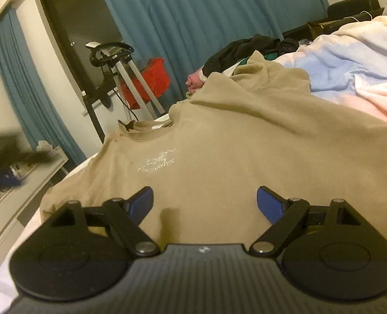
**Question:** Which is further off, pixel (345, 61) or pixel (191, 26)?
**Answer:** Pixel (191, 26)

**Question:** What's the camera depth reading for pixel (202, 31)?
**Answer:** ~1.29 metres

**Question:** Is pixel (343, 17) less than 0.4 metres away from where the picture was taken?
**Answer:** Nope

**Question:** Let me know the depth of pixel (38, 123).
**Answer:** ~1.51 metres

